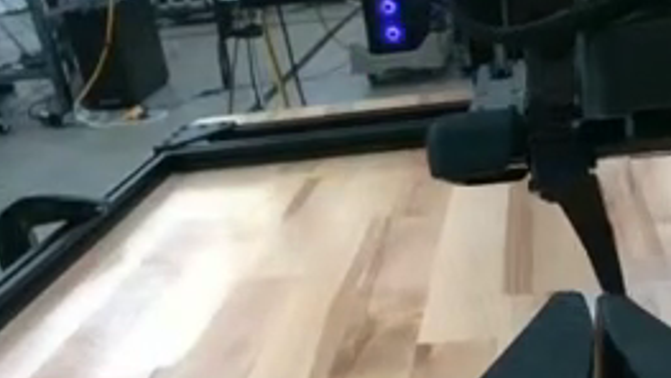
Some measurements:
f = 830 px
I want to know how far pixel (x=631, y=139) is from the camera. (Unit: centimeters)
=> 31 centimeters
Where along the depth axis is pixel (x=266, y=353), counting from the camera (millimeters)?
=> 471 millimeters
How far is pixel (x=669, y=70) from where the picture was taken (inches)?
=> 11 inches
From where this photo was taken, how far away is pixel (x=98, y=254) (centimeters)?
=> 65 centimeters
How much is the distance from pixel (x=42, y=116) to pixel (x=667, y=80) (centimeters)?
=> 419 centimeters
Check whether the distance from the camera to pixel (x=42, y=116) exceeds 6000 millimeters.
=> no
